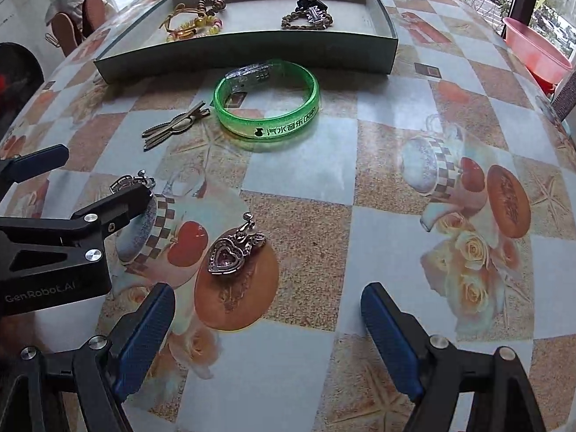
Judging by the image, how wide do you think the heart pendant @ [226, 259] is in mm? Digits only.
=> 18
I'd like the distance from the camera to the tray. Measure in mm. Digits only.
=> 162
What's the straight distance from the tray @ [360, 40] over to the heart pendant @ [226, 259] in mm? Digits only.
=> 179
